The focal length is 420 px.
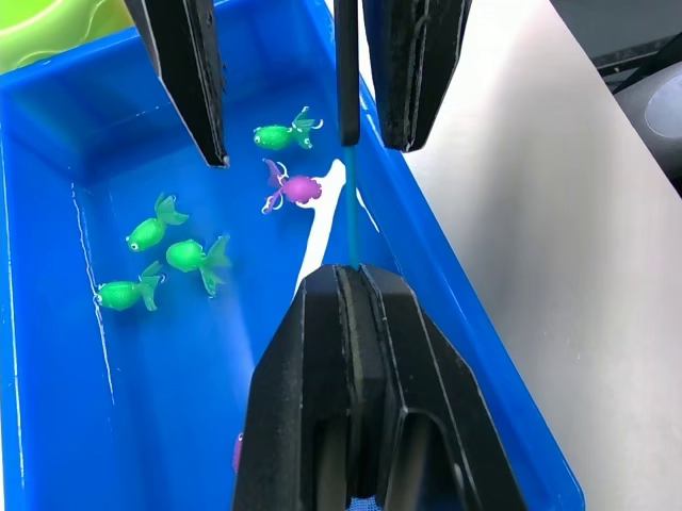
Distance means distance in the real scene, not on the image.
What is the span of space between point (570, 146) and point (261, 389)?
27.1 cm

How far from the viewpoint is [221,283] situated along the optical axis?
0.216 metres

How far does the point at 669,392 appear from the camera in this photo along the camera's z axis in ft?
0.650

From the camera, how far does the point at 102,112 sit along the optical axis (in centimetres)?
23.0

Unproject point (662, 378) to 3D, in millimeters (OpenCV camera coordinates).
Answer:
(158, 60, 201)

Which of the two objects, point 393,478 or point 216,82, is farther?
point 216,82

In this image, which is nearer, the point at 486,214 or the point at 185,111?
the point at 185,111

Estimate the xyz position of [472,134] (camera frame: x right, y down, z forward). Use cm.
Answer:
(8.7, -7.9, 27.2)

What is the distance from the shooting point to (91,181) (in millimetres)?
244

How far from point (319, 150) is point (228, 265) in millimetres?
81

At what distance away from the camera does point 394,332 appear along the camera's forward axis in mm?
64

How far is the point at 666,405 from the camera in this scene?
0.196 meters

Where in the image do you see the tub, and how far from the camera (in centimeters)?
(42, 350), 17.1 centimeters

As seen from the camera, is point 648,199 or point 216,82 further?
point 648,199

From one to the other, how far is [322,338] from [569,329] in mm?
200

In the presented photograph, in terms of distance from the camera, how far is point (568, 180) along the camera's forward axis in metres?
0.253

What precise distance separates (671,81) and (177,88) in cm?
36.5

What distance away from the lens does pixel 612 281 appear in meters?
0.224
